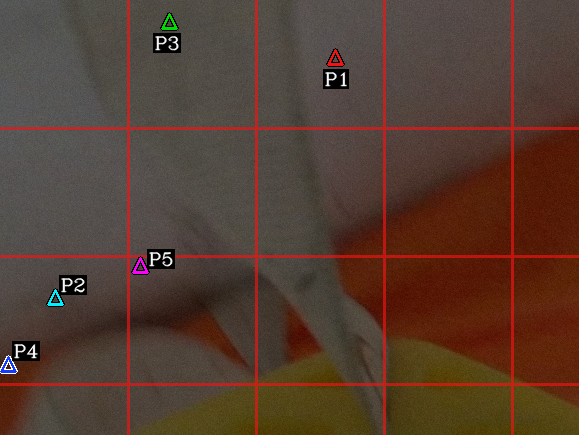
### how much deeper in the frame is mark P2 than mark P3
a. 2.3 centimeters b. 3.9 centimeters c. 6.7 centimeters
c

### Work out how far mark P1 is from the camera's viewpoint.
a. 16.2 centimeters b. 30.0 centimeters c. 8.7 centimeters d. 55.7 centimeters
a

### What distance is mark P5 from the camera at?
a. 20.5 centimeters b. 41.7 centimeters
a

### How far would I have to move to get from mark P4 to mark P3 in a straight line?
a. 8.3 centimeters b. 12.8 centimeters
b

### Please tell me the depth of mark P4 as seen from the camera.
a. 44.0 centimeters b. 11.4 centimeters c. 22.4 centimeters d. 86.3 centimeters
c

